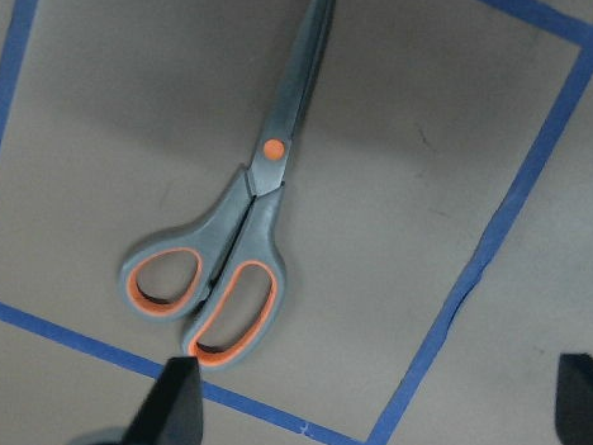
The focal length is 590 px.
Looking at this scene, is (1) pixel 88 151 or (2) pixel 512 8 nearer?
(2) pixel 512 8

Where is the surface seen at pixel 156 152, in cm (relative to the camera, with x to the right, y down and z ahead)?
(-6.4, -3.2, 27.5)

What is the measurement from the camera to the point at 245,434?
0.972ft

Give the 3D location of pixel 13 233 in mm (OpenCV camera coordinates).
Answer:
(-136, 5, 290)

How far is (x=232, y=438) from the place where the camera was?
297mm

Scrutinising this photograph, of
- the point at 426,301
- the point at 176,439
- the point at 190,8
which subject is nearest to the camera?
the point at 176,439

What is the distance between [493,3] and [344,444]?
0.217 m

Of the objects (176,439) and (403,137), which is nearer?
(176,439)

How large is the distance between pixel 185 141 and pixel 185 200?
28mm

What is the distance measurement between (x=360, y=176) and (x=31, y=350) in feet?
0.605

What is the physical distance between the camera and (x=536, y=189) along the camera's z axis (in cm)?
25.2

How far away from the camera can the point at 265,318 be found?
273mm

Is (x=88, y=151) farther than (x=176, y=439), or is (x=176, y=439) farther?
(x=88, y=151)

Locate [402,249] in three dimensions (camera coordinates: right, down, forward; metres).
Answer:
(0.049, 0.012, 0.268)

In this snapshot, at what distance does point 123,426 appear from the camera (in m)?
0.303

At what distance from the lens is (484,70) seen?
0.793 ft

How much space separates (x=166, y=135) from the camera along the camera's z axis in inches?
10.71

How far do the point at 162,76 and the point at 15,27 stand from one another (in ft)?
0.223

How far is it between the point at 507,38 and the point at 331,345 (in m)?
0.161

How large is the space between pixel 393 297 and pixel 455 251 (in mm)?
36

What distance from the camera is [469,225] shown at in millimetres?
261

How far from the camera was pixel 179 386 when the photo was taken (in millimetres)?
124

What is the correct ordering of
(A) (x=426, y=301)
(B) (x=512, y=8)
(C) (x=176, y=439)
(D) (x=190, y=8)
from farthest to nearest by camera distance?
(A) (x=426, y=301) → (D) (x=190, y=8) → (B) (x=512, y=8) → (C) (x=176, y=439)
